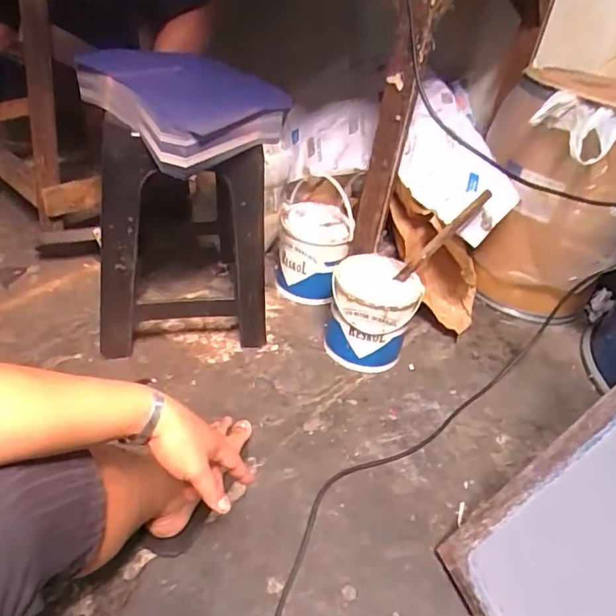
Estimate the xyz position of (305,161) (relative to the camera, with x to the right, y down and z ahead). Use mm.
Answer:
(-5, -330, 1196)

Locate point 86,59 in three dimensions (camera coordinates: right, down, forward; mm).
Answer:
(-359, -403, 859)

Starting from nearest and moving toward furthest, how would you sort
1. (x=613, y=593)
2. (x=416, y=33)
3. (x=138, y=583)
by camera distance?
(x=613, y=593), (x=138, y=583), (x=416, y=33)

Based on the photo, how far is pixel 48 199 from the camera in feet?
3.69

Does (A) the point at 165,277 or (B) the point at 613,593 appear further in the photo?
(A) the point at 165,277

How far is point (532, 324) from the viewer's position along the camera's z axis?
3.977 ft

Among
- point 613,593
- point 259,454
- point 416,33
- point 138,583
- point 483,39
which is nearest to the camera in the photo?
point 613,593

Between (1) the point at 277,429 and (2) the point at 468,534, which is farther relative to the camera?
(1) the point at 277,429

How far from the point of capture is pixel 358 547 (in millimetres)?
801

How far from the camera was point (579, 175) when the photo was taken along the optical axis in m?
1.01

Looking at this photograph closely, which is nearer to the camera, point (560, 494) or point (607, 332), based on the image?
point (560, 494)

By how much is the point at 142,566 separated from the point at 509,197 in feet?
2.87

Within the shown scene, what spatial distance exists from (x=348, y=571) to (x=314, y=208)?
72.4 cm

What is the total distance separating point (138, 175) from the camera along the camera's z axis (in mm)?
888

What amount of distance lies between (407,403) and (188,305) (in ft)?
1.51

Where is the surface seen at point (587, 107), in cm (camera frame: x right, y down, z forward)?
(48.7, -34.9, 92.2)

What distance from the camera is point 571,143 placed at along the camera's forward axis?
3.073ft

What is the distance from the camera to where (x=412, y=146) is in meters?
1.01

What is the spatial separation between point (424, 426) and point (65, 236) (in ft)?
2.81

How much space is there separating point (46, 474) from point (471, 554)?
0.58 m

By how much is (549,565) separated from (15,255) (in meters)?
1.19

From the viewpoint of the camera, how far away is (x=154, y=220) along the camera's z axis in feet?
4.32

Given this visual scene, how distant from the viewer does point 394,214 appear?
1.14m
